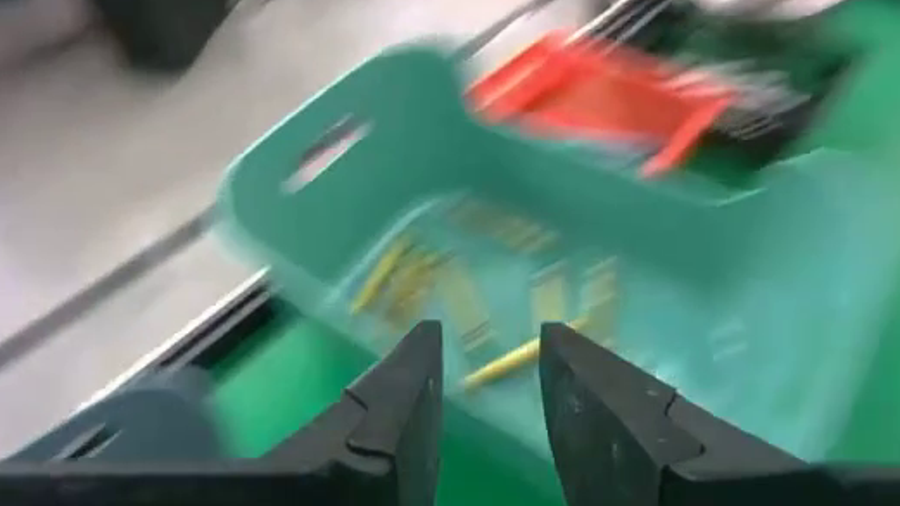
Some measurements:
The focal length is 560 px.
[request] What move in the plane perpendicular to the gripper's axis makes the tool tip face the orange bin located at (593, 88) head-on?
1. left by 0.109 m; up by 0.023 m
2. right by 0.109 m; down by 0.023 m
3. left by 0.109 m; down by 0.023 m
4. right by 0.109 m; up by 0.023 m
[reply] 4.
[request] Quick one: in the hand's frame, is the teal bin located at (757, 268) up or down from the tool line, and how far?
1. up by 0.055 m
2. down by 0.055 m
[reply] 2.
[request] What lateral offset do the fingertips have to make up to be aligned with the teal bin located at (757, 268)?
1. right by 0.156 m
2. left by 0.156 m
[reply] 1.
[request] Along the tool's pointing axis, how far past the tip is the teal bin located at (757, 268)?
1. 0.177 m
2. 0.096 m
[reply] 1.
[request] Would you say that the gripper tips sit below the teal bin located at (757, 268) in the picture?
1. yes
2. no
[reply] 1.
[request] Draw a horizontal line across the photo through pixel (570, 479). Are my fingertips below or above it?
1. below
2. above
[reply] 2.
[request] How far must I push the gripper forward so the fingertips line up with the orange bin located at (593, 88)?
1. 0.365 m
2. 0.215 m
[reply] 1.
